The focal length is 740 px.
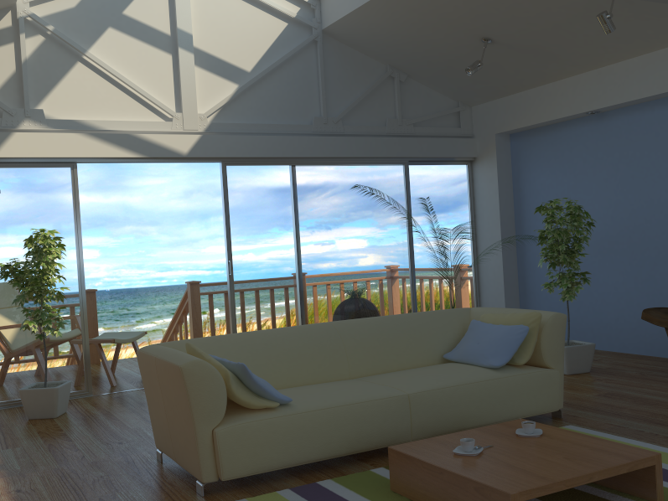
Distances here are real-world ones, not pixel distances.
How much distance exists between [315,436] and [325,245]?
376 cm

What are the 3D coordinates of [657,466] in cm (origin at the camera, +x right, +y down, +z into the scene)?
(130, 87, 303)

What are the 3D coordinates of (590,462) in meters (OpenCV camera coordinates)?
(1.01, 0.84, 2.97)

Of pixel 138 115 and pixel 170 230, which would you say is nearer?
pixel 138 115

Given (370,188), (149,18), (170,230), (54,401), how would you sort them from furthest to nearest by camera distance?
(170,230) → (370,188) → (149,18) → (54,401)

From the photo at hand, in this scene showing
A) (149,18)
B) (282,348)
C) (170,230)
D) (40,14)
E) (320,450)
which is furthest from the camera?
(170,230)

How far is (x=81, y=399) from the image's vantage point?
6.06 meters

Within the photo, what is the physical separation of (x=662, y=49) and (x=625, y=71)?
371mm

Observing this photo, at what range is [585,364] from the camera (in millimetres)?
5948

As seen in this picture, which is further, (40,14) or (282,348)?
(40,14)

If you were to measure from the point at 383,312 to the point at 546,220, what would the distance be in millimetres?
2252

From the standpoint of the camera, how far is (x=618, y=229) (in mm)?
6806

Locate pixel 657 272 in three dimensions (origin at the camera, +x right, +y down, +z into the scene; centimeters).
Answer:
(278, 19, 648)

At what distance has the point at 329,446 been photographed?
3684 millimetres

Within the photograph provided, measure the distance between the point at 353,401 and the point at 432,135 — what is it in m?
4.63

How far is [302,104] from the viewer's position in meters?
7.23

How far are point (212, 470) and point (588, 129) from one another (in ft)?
16.8

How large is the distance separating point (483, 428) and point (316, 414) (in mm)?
809

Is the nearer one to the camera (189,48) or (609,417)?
(609,417)

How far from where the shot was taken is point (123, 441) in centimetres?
458

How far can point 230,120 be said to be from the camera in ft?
22.5

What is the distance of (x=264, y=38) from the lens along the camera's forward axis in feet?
23.1

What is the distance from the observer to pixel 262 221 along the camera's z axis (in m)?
6.96
